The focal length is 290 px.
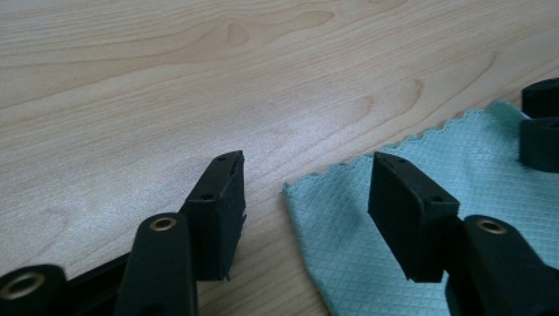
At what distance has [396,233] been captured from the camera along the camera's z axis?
79 mm

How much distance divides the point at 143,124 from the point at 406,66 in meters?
0.14

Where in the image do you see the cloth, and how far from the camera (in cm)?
(343, 242), 9.3 cm

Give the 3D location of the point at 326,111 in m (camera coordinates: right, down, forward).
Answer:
(0.022, -0.022, 0.134)

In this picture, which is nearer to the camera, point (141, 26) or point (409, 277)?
point (409, 277)

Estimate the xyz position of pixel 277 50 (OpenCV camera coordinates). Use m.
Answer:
(-0.001, -0.054, 0.144)

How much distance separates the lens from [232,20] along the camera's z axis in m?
0.15

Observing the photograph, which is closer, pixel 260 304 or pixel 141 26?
pixel 260 304

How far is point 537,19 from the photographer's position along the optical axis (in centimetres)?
19.4

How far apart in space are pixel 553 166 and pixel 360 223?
0.10 meters

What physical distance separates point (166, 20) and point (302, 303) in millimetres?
140

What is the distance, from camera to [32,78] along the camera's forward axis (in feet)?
0.38

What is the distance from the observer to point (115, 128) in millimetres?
113

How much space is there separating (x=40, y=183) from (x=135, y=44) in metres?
0.07

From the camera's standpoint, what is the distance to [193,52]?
0.13m

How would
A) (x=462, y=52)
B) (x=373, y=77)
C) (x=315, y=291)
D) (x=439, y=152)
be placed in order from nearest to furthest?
(x=315, y=291) < (x=439, y=152) < (x=373, y=77) < (x=462, y=52)

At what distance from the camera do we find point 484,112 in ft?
0.48

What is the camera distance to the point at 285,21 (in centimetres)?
15.3
